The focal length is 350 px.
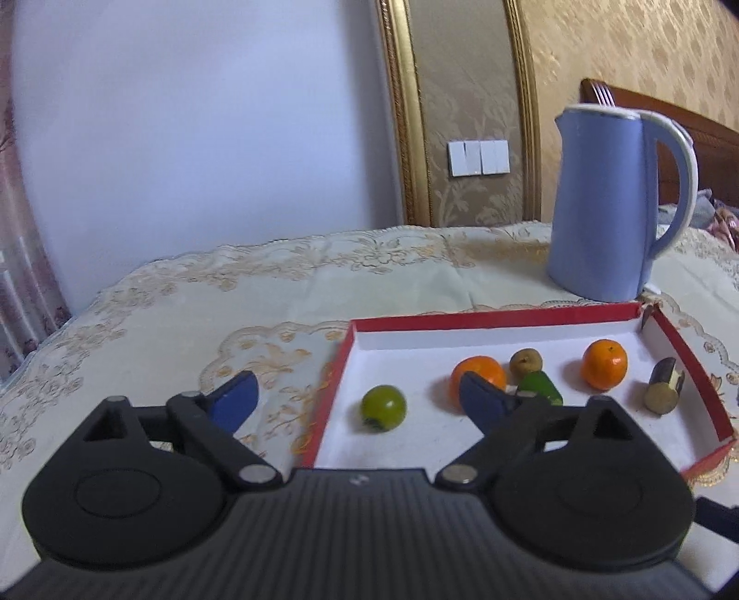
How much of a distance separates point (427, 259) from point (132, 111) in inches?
36.38

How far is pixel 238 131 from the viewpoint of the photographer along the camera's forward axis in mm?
817

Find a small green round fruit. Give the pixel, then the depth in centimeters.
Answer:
[384, 408], 23.4 centimeters

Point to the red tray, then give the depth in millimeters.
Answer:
(499, 319), 307 millimeters

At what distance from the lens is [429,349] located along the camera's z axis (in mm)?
324

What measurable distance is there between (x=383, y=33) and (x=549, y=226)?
1.929 ft

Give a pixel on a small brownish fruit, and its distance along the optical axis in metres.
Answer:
(524,362), 0.254 metres

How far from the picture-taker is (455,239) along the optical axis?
57.2 cm

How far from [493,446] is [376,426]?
17.9 cm

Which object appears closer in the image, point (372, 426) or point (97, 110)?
point (372, 426)

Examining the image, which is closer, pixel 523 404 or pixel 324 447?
pixel 523 404

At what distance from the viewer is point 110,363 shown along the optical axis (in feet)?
1.202

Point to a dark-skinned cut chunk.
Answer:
(664,386)

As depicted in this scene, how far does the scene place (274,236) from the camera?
95.2cm

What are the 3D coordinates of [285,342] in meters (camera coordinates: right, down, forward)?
(-0.080, 0.056, 0.370)

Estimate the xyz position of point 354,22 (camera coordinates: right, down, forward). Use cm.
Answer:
(-1.3, -71.3, 70.9)

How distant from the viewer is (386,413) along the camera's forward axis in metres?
0.234

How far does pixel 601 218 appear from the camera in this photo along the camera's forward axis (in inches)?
12.47

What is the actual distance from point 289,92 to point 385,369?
79.3cm

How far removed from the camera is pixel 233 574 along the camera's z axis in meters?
0.034

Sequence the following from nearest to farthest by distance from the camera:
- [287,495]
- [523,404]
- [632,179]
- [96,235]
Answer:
[287,495] < [523,404] < [632,179] < [96,235]
